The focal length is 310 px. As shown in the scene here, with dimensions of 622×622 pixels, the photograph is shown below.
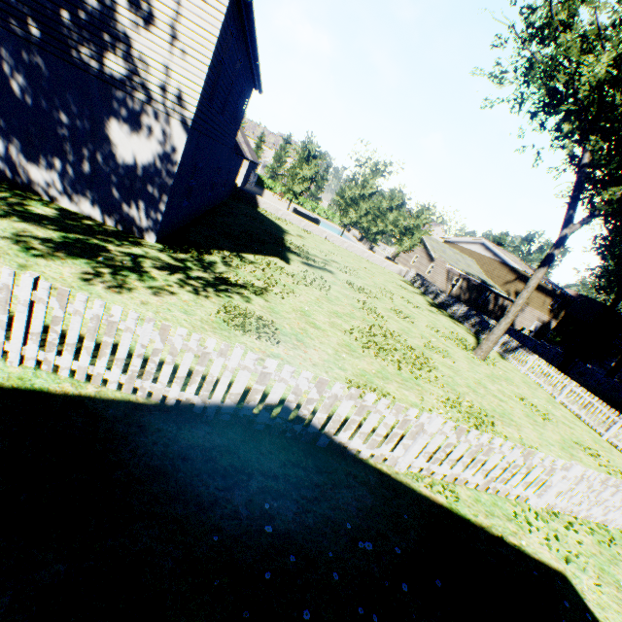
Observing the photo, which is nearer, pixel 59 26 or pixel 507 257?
pixel 59 26

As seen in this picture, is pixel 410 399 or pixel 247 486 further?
pixel 410 399

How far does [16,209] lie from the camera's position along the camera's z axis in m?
7.50

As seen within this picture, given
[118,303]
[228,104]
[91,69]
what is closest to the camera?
[118,303]

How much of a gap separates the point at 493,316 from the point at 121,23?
46.1 meters

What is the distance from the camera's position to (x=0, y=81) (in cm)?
768

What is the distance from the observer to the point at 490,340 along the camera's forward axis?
1620 centimetres

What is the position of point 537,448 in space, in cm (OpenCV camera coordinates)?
(690, 418, 946)

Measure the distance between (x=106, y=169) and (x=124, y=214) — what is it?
4.02 ft

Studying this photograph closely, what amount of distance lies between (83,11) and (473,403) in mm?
15072

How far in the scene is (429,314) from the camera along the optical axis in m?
21.4

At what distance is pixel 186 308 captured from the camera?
280 inches

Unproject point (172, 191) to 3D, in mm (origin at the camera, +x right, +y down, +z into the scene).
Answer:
(-4154, -3571, 9328)

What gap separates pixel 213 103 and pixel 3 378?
959cm

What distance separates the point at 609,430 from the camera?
13.7 meters

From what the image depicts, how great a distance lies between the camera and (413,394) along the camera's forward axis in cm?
875

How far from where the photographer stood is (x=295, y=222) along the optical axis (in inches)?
1230

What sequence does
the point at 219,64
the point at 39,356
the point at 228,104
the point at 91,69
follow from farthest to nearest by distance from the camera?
1. the point at 228,104
2. the point at 219,64
3. the point at 91,69
4. the point at 39,356

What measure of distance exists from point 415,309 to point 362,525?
1773cm

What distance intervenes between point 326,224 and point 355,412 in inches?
2140

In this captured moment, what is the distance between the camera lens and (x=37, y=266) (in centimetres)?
593

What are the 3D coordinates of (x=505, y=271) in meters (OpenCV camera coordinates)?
(26.57, -5.37, 42.41)

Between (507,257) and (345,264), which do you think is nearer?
(345,264)
